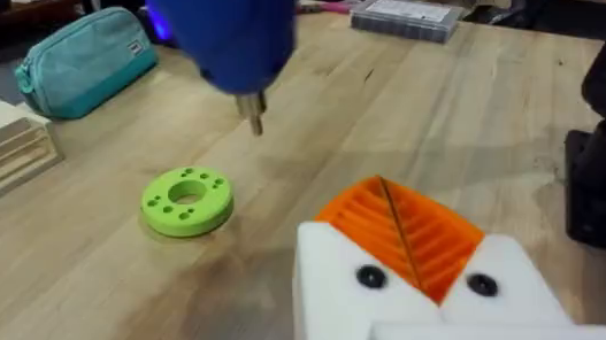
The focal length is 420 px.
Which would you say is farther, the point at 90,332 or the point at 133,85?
the point at 133,85

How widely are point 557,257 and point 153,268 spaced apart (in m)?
0.36

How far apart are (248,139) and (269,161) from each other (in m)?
0.05

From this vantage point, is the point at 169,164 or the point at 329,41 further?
the point at 329,41

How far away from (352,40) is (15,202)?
0.61 meters

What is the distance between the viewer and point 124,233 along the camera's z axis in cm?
39.0

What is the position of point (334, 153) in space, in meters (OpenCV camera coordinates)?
(0.037, -0.020, 0.506)

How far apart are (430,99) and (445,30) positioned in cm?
23.0

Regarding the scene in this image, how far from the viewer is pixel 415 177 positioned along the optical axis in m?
0.47

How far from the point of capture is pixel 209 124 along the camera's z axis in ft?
1.81

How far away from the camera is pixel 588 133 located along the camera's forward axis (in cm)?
54.3

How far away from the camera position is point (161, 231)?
38.3 cm

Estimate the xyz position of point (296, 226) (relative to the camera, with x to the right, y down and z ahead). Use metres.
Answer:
(-0.007, 0.055, 0.403)

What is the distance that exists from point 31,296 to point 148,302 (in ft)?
0.32

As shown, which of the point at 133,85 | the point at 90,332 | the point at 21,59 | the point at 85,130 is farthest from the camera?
the point at 21,59

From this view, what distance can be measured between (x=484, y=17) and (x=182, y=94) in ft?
3.71

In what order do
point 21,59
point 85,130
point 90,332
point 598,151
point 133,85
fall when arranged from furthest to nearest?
point 21,59
point 133,85
point 85,130
point 598,151
point 90,332

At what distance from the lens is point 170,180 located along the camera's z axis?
0.42 meters

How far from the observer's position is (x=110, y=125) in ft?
1.79

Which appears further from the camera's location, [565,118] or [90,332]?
[565,118]

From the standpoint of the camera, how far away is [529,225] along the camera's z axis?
1.370ft

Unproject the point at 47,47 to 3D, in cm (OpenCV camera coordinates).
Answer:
(-33.1, -15.9, 52.8)

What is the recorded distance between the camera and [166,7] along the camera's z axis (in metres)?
0.12
